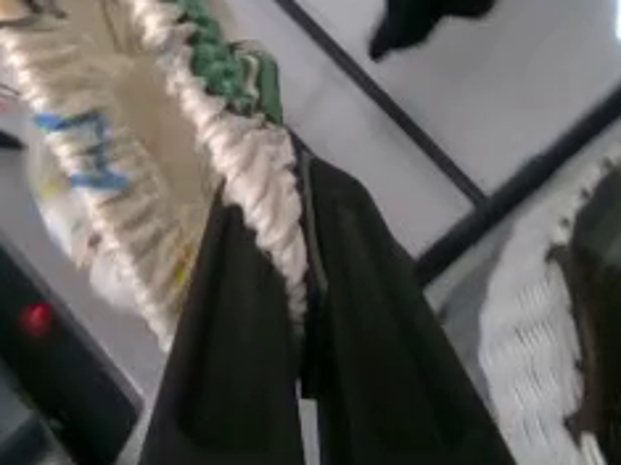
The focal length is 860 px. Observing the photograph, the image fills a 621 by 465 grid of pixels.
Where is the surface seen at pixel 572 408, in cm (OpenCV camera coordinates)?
(18.4, 12.5, 63.7)

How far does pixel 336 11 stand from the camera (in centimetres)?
122.5

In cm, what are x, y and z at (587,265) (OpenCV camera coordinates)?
(31.4, 3.7, 102.0)

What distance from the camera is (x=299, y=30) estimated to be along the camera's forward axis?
47.25 inches

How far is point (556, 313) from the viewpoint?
66.4cm

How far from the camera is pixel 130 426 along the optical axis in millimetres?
753

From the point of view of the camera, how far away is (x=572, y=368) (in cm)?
64.4

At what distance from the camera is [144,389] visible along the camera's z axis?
76.7cm

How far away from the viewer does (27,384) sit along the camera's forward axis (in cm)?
73.6

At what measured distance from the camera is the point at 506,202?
1.171 m

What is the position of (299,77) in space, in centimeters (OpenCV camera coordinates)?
(-1.8, -21.4, 118.1)

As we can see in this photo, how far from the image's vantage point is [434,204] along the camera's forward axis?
116.8 cm
